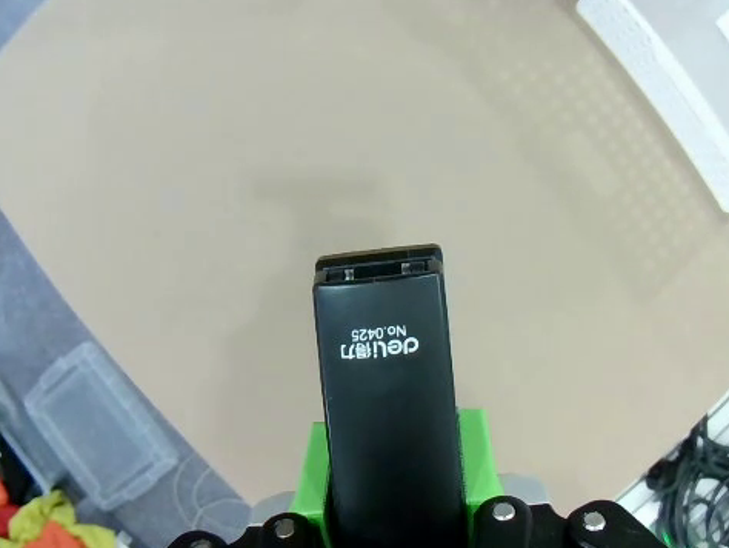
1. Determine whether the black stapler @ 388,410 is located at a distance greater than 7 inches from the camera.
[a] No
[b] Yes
[a]
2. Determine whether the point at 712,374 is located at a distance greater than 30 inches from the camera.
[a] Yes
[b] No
[b]
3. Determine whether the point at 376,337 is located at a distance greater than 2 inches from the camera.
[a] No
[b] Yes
[b]
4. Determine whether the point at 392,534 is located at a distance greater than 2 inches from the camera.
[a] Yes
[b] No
[a]
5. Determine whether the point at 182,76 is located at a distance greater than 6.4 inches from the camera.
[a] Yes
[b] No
[a]
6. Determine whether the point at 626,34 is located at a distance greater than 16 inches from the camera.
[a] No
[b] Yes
[a]
